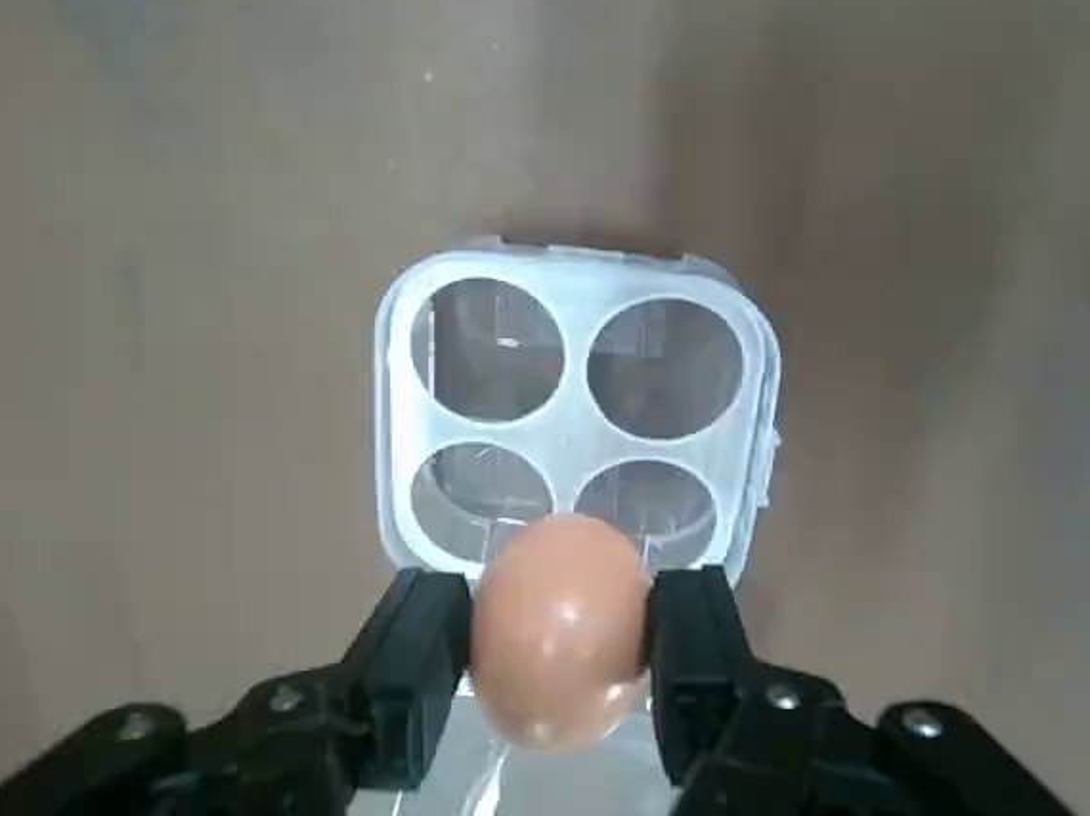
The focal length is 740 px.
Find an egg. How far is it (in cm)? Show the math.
Position in the image: (559, 604)
Endpoints: (550, 748), (567, 514)
Apparent size = sqrt((567 - 550)^2 + (748 - 514)^2) = 235 px
Real size: about 4.0 cm
Depth = focal length * real size / apparent size = 740 * 4.0 / 235 = 12.6 cm
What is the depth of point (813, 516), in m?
0.24
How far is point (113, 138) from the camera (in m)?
0.21
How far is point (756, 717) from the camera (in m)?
0.09
